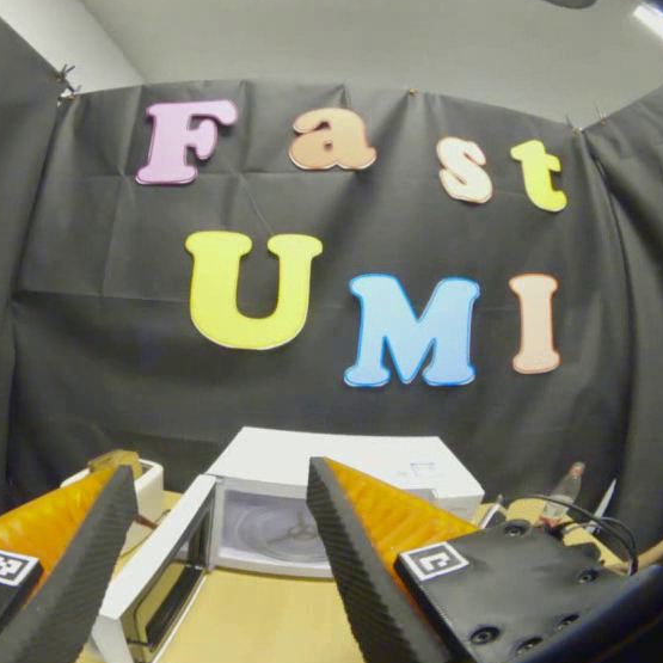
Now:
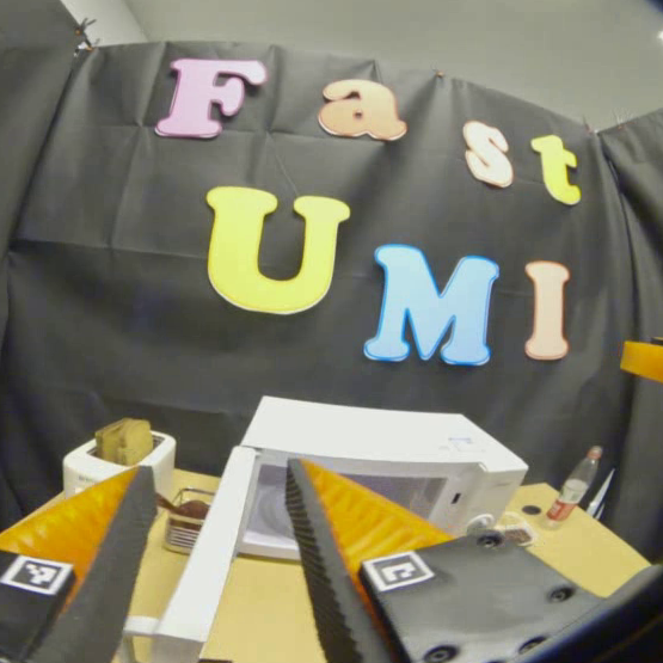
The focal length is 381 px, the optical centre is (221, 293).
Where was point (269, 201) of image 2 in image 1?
[244, 242]
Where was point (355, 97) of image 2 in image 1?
[325, 127]
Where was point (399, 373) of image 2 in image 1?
[382, 397]
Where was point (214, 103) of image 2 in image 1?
[189, 147]
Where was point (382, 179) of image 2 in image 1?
[355, 209]
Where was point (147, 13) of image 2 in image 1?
[135, 50]
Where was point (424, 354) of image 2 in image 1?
[405, 378]
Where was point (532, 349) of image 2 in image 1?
[519, 364]
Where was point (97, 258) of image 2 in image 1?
[90, 305]
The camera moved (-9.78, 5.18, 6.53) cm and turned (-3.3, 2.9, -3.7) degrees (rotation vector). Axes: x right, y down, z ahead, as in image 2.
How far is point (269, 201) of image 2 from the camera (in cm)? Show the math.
In image 1: (244, 242)
Lens distortion: too large to triangulate
Depth ≈ 91.8 cm
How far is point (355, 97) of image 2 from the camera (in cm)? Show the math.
In image 1: (325, 127)
Lens distortion: too large to triangulate
Depth ≈ 97.6 cm
